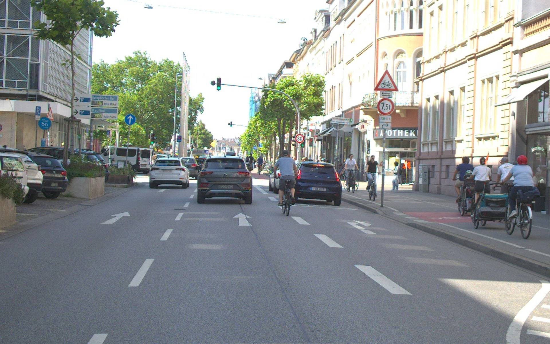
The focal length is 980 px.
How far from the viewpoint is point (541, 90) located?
102ft

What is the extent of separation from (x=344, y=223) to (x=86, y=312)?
1543cm

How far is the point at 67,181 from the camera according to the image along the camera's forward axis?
1209 inches

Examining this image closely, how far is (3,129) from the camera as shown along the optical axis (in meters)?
65.7

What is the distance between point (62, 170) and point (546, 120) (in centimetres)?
1666

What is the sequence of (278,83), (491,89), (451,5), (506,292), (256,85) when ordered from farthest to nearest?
(278,83) → (256,85) → (451,5) → (491,89) → (506,292)

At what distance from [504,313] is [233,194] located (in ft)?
67.4

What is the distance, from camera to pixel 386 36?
217ft

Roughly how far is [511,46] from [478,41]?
16.5ft

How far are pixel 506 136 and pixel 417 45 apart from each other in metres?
27.6

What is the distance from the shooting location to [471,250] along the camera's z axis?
18.8 metres

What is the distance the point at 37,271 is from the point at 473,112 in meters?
32.4

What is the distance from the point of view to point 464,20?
44854mm

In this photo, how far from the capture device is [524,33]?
34.6m

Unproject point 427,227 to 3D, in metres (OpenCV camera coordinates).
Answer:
(3.85, 1.45, 24.49)

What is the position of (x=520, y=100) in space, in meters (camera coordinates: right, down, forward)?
(8.05, -2.20, 31.88)

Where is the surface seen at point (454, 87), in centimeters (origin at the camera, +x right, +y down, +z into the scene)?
(839, -373, 4545)

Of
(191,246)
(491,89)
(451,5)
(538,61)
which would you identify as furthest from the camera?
(451,5)

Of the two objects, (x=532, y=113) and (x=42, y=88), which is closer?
(x=532, y=113)

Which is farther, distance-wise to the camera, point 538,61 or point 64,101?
point 64,101

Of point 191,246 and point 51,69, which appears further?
point 51,69

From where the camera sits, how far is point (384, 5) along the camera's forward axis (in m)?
66.4

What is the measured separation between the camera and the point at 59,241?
56.2ft
